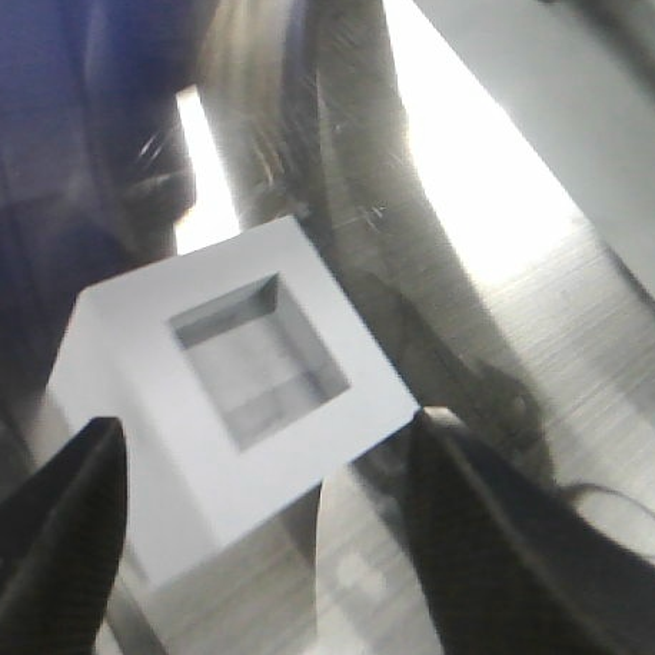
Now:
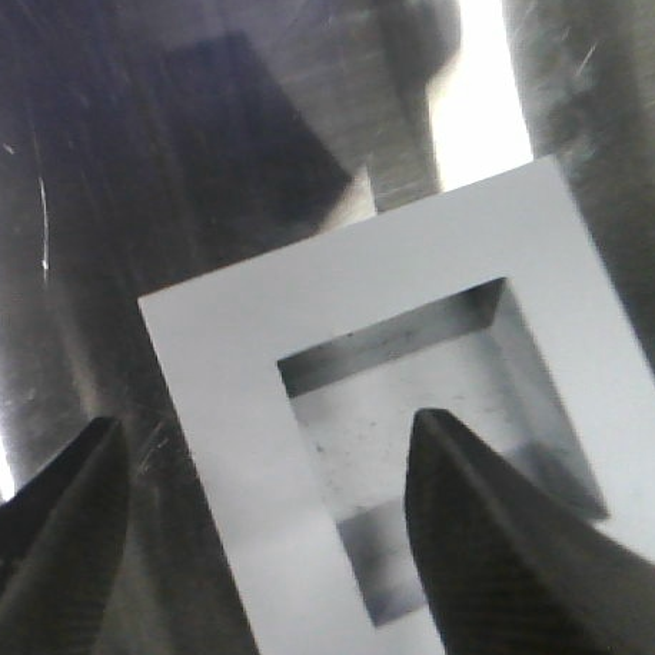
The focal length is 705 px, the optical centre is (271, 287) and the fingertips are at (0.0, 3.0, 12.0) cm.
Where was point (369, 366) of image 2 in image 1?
[214, 335]
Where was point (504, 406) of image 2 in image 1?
[289, 353]
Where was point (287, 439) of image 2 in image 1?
[181, 364]
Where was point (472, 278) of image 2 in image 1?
[261, 276]
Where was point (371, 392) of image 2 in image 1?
[218, 348]
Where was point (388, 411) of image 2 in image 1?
[227, 357]
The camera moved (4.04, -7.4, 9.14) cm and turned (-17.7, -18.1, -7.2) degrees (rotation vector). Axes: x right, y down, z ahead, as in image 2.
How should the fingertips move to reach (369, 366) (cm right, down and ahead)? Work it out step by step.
In image 1: (214, 335)
Lens distortion: small
With the camera's turn undone = (214, 335) rotated by (17.7, 18.1, 7.2) degrees = (451, 118)
Shift in y = 118 - 366 = -248 px
Pixels from centre = 118 - 287 = -169 px
Depth = (focal length * move down - pixels from centre * move ahead) / shift = (705 * (-7.4) - (-169) * 9.14) / (-248) = (-5217 - (-1544.66)) / (-248) = -3672.34 / (-248) = 14.8 cm
Right of the camera = (x - centre x) * depth / focal length = (369 - 271) * 14.8 / 705 = 2.1 cm
Down from the camera = (y - centre y) * depth / focal length = (366 - 287) * 14.8 / 705 = 1.7 cm
Offset = (right, down, depth) - fingertips = (2.1, 1.7, 14.8) - (0.0, 3.0, 12.0) = (2.1, -1.3, 2.8) cm
Between the fingers? no
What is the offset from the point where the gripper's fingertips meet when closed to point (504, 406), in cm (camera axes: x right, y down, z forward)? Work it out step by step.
In image 1: (289, 353)
Lens distortion: small
With the camera's turn undone = (289, 353) rotated by (17.7, 18.1, 7.2) degrees = (531, 146)
Shift in y = 146 - 406 = -260 px
Pixels from centre = 146 - 287 = -141 px
Depth = (focal length * move down - pixels from centre * move ahead) / shift = (705 * (-7.4) - (-141) * 9.14) / (-260) = (-5217 - (-1288.74)) / (-260) = -3928.26 / (-260) = 15.1 cm
Right of the camera = (x - centre x) * depth / focal length = (504 - 271) * 15.1 / 705 = 5.0 cm
Down from the camera = (y - centre y) * depth / focal length = (406 - 287) * 15.1 / 705 = 2.5 cm
Offset = (right, down, depth) - fingertips = (5.0, 2.5, 15.1) - (0.0, 3.0, 12.0) = (5.0, -0.5, 3.1) cm
Between the fingers? no
